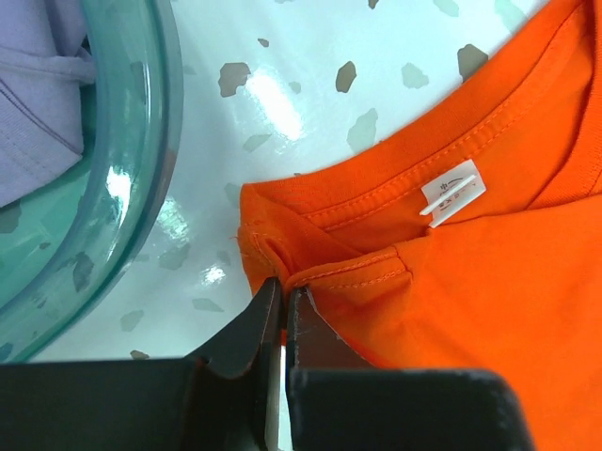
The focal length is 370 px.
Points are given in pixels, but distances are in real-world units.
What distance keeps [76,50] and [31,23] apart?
0.056 ft

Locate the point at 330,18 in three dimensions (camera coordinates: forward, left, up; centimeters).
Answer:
(16.0, -1.0, 9.3)

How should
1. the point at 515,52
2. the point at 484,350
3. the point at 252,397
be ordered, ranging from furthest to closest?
the point at 484,350
the point at 515,52
the point at 252,397

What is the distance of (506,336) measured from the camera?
0.18m

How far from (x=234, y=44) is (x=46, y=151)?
0.290ft

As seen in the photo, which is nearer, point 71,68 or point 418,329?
point 71,68

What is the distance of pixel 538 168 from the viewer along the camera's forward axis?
0.17m

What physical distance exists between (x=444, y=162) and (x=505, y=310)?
8.0 centimetres

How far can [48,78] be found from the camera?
5.18 inches

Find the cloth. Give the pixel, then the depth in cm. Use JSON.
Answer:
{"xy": [451, 272], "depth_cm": 17.4}

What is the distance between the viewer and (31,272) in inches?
6.58

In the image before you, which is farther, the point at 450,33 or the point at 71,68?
the point at 450,33

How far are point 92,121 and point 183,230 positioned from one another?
0.06m

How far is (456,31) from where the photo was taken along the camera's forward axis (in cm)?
16.4

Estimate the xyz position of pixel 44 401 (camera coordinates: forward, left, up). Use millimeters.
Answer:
(31, 22, -15)

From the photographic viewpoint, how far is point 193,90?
0.16 meters

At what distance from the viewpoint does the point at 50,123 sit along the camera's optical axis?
13.9 centimetres

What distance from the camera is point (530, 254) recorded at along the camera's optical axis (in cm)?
17.5
